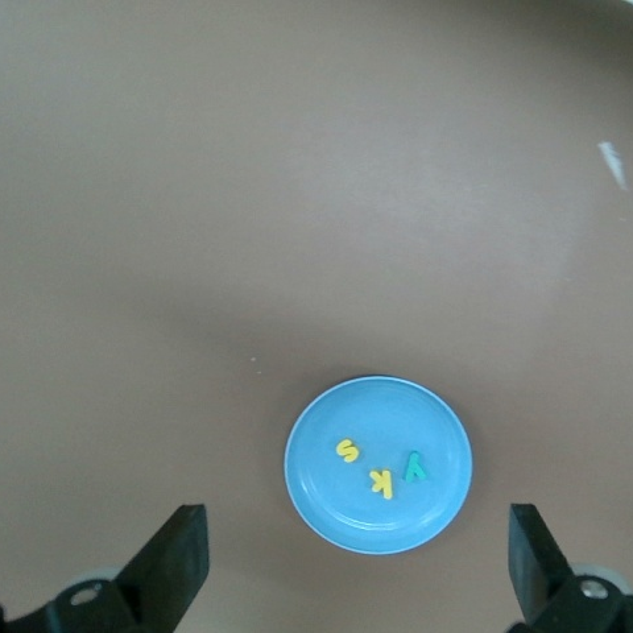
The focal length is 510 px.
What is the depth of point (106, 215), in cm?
52.5
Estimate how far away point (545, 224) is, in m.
0.535
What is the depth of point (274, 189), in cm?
52.5
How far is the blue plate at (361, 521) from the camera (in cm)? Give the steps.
Real size ≈ 19.9 cm
Opposite edges: (284, 465), (472, 465)
Apparent size = 472 − 284 = 188 px
Depth = focal length × real size / apparent size = 510 × 19.9 / 188 = 54.0 cm
